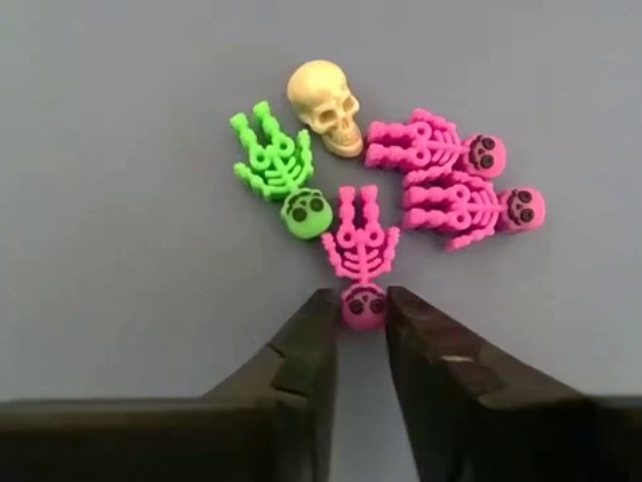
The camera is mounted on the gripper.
Query: Work out how far the spot at x=339, y=255 is from the camera's viewpoint.
Result: Depth: 10.8 centimetres.
Query: Work out how far the pink skeleton at pixel x=360, y=252 is from the camera's viewpoint.
Result: Depth: 10.8 centimetres.
Query: Work out how far the cream skull at pixel x=325, y=91 is from the camera's viewpoint.
Result: Depth: 10.5 centimetres.
